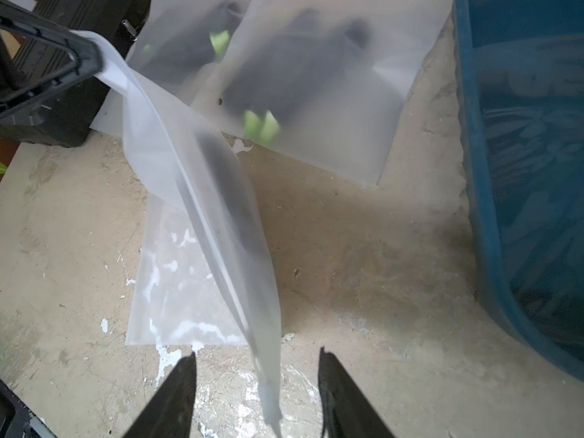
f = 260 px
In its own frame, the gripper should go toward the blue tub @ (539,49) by 25.4 centimetres right and 11.6 centimetres up.
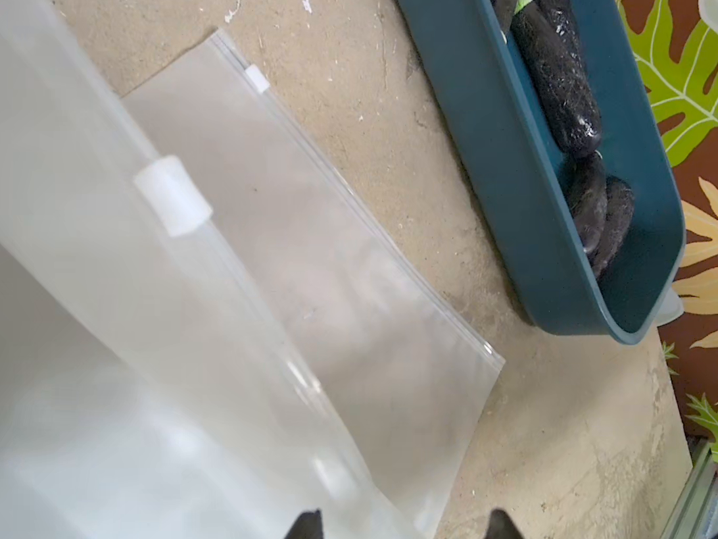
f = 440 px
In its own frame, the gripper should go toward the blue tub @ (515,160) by 6.9 centimetres right and 2.7 centimetres up.
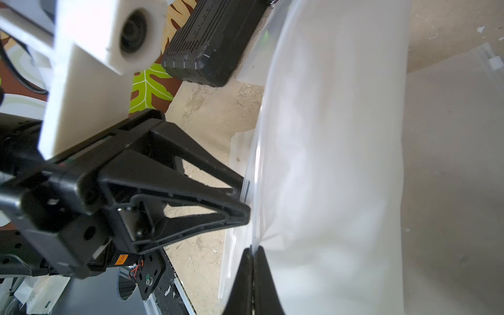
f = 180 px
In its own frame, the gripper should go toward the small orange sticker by 26.1 centimetres left and 24.2 centimetres down.
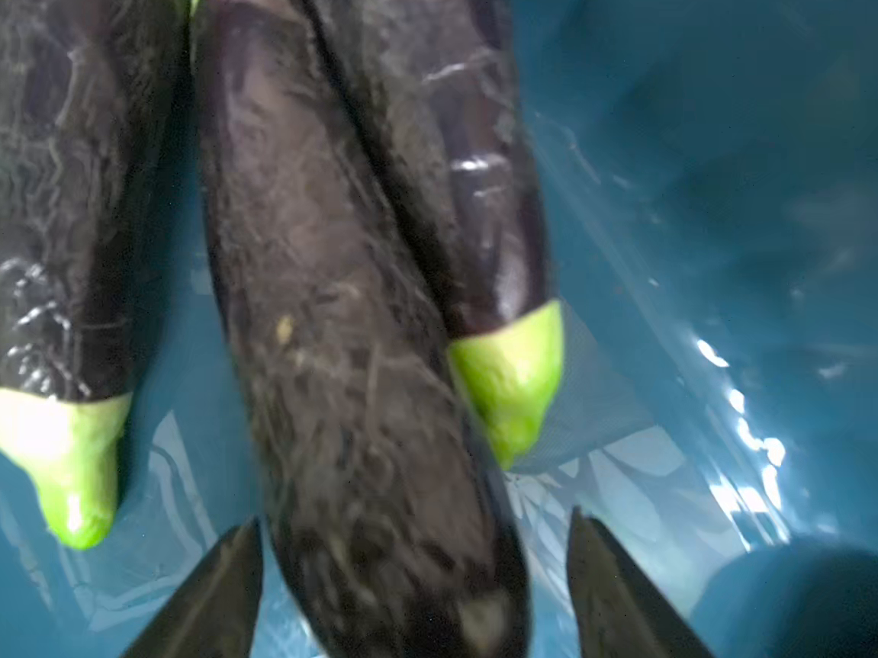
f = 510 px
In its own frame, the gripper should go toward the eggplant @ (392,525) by 0.3 centimetres left and 2.2 centimetres up.
